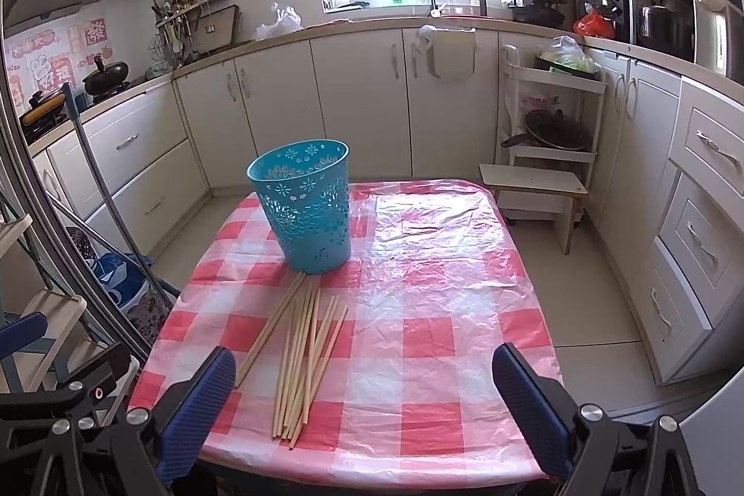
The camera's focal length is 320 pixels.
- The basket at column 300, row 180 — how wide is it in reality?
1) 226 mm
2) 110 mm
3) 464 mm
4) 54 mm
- 2
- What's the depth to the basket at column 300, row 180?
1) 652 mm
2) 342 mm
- 2
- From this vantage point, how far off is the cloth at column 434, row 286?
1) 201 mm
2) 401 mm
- 2
